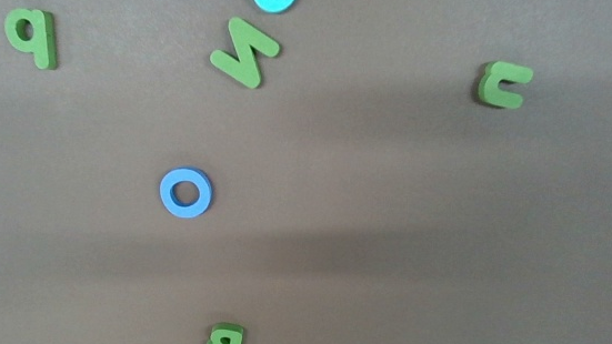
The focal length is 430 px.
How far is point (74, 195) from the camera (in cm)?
28.7
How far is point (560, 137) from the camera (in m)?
0.261
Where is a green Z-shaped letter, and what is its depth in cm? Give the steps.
Pixel: (247, 38)
Edges: (230, 76), (258, 29)
Span in pixels = sqrt((258 - 230)**2 + (76 - 29)**2) = 55 px
True span ~ 3.0 cm
Depth = focal length * true span / span in pixels = 430 * 3.0 / 55 = 23.5 cm
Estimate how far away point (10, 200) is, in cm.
29.1
